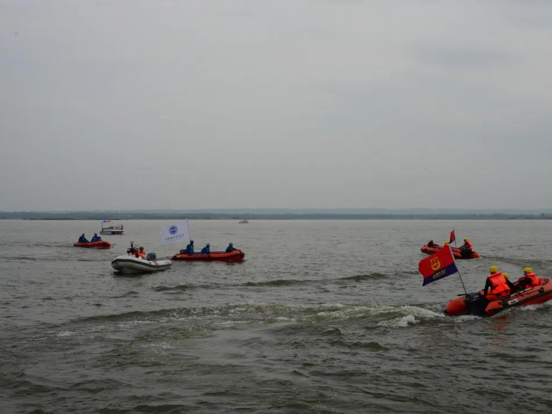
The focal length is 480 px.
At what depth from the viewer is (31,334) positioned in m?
15.0

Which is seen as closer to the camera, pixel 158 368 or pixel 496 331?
pixel 158 368

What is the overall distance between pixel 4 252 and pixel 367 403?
48.9 metres

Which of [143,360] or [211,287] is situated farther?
[211,287]

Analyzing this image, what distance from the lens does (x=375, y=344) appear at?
13911mm

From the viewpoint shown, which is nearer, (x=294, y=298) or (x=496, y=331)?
(x=496, y=331)

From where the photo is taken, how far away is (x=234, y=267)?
115 ft

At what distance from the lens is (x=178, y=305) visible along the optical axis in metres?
20.0

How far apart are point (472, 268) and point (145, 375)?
1069 inches

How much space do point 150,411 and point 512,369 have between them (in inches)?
339

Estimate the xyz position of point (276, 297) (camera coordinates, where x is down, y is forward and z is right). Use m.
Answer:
(4.09, 21.71, 0.03)

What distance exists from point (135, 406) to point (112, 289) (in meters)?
16.1

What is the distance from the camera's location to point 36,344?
1386cm

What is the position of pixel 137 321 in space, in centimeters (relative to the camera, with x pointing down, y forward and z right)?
(400, 1691, -481)

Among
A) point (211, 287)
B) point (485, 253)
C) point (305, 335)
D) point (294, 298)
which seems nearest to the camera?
point (305, 335)

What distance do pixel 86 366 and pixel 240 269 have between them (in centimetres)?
2258

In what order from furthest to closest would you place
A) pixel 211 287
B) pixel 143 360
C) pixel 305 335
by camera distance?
pixel 211 287 → pixel 305 335 → pixel 143 360

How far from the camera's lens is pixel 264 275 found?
30132mm

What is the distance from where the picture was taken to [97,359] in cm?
1239

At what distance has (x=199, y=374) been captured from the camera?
37.4ft

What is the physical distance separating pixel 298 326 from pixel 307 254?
104 feet

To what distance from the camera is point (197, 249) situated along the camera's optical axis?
59.5 m

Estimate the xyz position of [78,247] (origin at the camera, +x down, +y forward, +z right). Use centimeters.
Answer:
(453, 5386, -2175)
